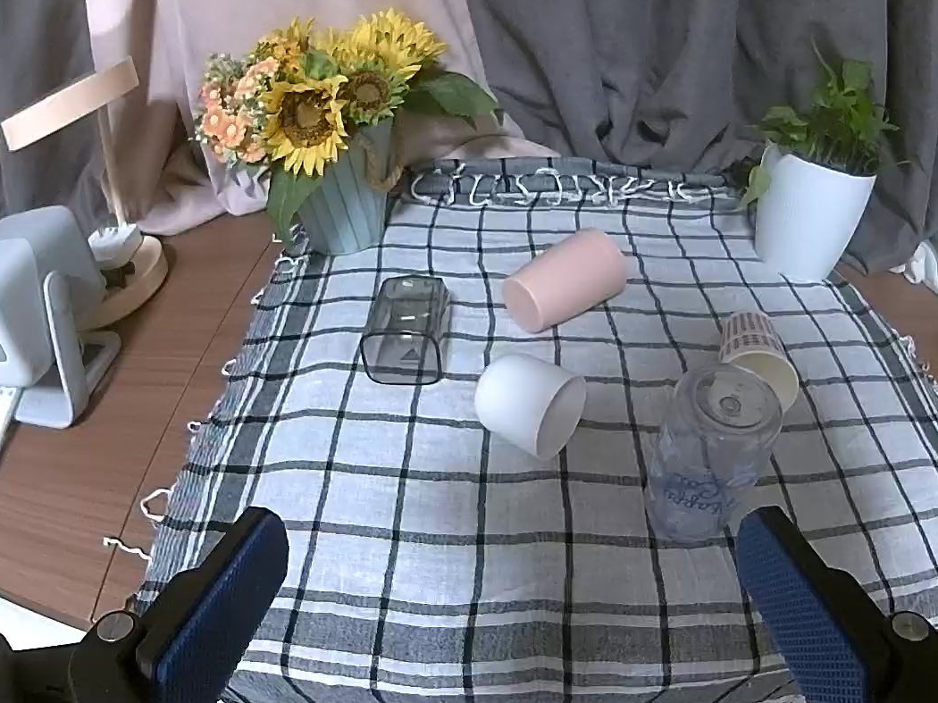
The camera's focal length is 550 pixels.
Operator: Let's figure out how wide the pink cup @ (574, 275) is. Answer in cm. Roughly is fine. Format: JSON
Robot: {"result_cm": 7}
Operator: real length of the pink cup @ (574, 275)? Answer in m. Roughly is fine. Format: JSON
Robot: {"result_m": 0.12}
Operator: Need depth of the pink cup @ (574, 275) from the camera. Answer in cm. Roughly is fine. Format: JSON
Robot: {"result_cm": 50}
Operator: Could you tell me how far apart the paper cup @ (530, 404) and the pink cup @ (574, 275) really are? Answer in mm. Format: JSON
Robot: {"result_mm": 170}
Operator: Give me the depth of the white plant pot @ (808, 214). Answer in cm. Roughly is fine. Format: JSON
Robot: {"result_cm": 54}
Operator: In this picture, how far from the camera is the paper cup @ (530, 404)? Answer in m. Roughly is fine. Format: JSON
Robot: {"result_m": 0.38}
